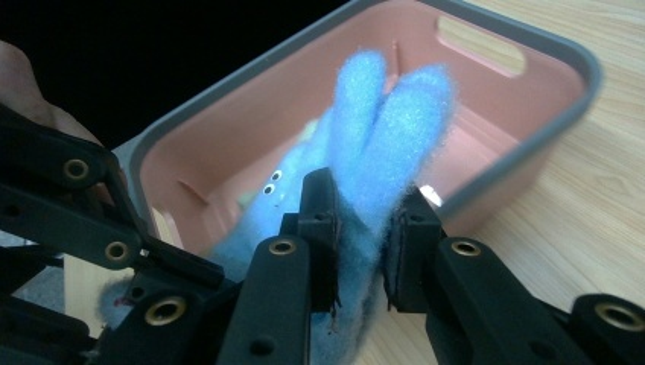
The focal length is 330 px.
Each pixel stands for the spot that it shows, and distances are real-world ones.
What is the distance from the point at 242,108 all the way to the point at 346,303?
0.757 ft

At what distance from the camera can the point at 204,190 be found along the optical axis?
1.004 feet

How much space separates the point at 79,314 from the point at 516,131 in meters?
0.389

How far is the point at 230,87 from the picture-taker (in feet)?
0.876

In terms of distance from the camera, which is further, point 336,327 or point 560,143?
point 560,143

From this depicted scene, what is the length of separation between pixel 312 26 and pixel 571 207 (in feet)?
0.778

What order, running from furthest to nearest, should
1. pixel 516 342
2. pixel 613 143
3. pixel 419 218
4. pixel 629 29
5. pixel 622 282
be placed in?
1. pixel 629 29
2. pixel 613 143
3. pixel 622 282
4. pixel 419 218
5. pixel 516 342

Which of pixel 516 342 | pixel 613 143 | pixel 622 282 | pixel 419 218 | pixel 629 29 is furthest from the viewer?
pixel 629 29

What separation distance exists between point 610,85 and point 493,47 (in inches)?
4.03

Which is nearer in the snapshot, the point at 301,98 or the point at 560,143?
the point at 560,143

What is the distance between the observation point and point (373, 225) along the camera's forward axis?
0.272 ft

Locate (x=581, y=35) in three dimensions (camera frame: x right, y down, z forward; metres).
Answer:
(0.242, -0.137, 0.306)

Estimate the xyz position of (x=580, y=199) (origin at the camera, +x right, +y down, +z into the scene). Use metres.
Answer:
(0.176, 0.012, 0.224)

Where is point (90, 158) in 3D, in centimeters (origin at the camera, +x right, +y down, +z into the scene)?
(-5.5, -0.6, 7.8)

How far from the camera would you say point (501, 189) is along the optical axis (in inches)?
7.79

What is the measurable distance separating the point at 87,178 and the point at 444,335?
8.8cm

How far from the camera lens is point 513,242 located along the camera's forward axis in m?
0.220

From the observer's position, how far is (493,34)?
0.223m

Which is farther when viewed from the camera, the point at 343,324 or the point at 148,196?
the point at 148,196

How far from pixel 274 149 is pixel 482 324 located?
28.7 cm

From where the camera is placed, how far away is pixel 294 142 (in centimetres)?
32.6

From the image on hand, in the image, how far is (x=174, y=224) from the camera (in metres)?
0.241

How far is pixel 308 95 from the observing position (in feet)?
1.005
